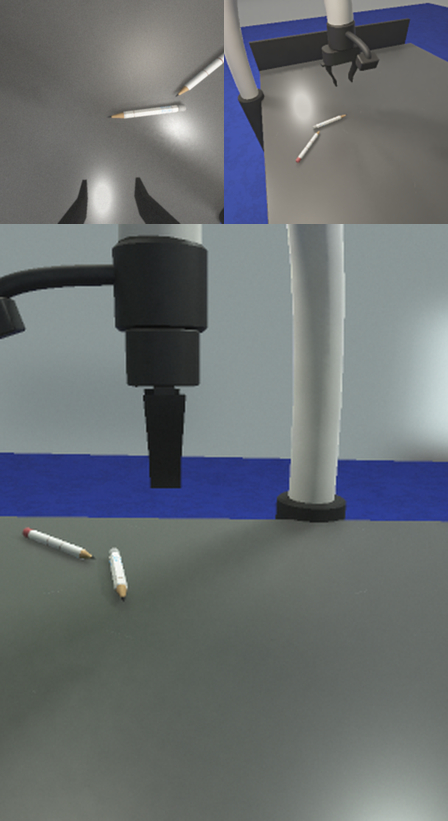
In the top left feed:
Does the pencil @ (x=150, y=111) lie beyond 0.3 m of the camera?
no
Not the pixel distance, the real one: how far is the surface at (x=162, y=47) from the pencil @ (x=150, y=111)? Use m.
0.090 m
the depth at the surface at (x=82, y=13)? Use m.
0.173 m
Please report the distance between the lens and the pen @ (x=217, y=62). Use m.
0.195 m
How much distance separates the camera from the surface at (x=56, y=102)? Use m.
0.209 m
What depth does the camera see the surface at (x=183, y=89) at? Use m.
0.207 m
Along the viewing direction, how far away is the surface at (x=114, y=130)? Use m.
0.231 m
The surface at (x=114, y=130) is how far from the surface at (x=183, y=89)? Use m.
0.121 m
